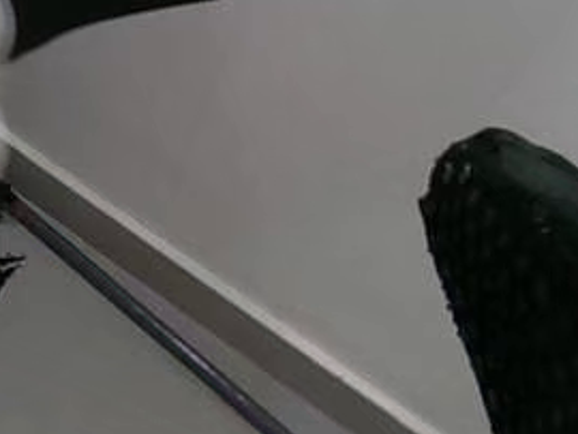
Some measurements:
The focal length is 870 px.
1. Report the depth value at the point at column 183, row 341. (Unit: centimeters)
104.2 cm
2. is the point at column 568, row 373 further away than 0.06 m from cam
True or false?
true
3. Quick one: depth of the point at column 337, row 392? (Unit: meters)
1.005 m
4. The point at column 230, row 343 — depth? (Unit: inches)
40.6 in
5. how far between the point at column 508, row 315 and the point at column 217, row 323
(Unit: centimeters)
94.9 cm
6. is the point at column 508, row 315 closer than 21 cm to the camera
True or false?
true
